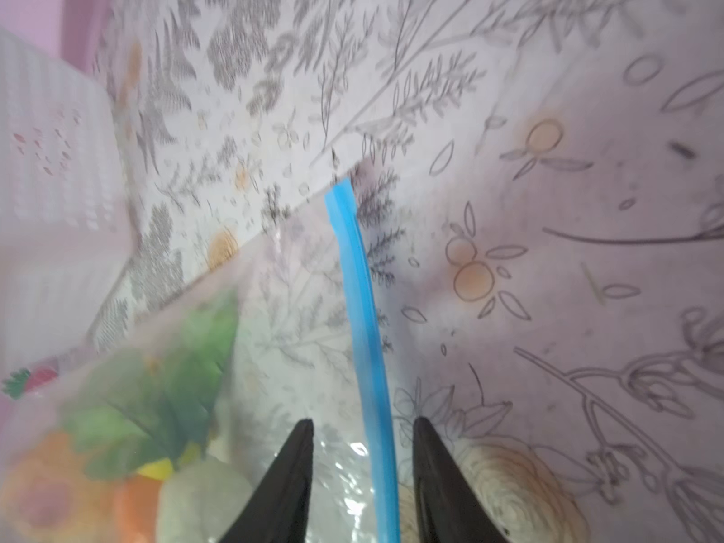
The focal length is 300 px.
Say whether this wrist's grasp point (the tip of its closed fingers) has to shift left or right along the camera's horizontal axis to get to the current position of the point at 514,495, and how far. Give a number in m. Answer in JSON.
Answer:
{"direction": "right", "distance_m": 0.046}

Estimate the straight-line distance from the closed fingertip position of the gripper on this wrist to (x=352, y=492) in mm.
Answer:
53

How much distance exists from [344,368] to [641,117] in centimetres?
12.0

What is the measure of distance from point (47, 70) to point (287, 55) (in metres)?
0.292

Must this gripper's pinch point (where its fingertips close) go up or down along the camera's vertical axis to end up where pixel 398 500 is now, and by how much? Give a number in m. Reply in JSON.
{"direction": "down", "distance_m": 0.028}

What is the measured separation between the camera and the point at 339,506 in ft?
0.445

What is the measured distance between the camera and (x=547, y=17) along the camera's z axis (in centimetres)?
8.1

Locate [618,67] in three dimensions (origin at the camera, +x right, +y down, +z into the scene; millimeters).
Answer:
(63, -47, 73)

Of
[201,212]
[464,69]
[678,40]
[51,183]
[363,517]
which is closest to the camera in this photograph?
[678,40]

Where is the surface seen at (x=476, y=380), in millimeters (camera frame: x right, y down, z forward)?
(36, 32, 97)

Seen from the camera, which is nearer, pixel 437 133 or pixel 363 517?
pixel 437 133

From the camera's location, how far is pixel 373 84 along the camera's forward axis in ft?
0.385

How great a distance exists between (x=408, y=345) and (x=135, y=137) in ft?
1.098

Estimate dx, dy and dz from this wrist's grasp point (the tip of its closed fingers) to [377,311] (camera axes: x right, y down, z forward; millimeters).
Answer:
(7, -33, 25)

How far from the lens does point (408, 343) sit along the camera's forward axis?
11.1cm

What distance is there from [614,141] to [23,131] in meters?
0.380

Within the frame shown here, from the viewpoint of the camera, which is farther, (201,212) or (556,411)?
(201,212)

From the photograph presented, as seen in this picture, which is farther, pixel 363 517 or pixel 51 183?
pixel 51 183

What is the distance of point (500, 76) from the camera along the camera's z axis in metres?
0.089

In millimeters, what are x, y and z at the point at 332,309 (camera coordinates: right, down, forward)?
(-13, 16, 135)

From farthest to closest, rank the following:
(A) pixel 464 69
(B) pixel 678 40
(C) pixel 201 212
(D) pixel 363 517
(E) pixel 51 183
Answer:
(E) pixel 51 183
(C) pixel 201 212
(D) pixel 363 517
(A) pixel 464 69
(B) pixel 678 40

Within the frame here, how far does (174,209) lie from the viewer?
9.43 inches

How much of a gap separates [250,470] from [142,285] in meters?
0.208

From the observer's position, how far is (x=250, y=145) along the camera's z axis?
0.560 feet

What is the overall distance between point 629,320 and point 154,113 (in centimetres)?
33.8

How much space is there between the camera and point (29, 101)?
0.253 metres

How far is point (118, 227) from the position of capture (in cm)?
28.2
